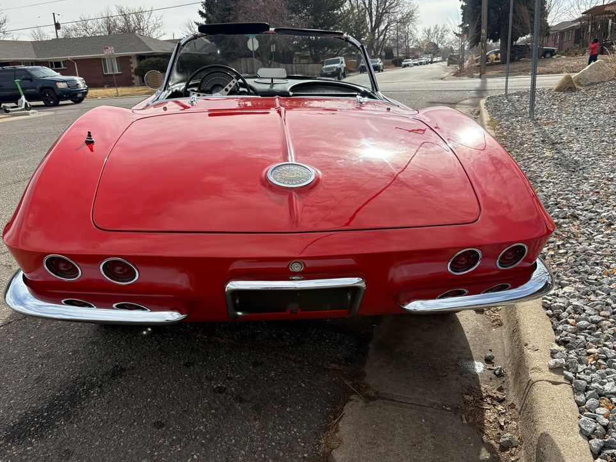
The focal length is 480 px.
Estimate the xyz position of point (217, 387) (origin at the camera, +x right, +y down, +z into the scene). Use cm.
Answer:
(-40, 68, 208)

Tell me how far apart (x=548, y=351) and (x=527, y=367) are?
142mm

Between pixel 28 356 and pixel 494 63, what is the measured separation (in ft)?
135

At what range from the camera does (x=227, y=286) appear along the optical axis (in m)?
1.63

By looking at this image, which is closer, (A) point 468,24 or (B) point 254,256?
(B) point 254,256

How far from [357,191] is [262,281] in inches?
19.9

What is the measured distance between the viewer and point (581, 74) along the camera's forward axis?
11.3 metres

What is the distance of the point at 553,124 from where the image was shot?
7.12 meters

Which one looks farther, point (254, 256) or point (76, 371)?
point (76, 371)

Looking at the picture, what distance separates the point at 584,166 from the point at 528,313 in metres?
2.95

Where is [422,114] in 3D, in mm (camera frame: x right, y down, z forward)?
(640, -652, 2679)

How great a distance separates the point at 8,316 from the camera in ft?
8.65

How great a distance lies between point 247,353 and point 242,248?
893mm

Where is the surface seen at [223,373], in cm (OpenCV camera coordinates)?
(-39, 65, 216)

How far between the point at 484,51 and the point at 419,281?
23.7m

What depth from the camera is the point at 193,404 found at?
6.46 ft

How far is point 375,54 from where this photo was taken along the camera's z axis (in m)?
63.9

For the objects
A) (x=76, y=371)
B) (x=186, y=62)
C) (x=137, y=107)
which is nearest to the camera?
(x=76, y=371)

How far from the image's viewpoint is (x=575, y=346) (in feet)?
6.84

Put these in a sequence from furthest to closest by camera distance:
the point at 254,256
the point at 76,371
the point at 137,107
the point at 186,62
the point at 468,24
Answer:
the point at 468,24 → the point at 186,62 → the point at 137,107 → the point at 76,371 → the point at 254,256

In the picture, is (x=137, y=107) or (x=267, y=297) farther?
(x=137, y=107)

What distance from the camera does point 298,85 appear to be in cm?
321

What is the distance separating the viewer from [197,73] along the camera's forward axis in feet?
11.6
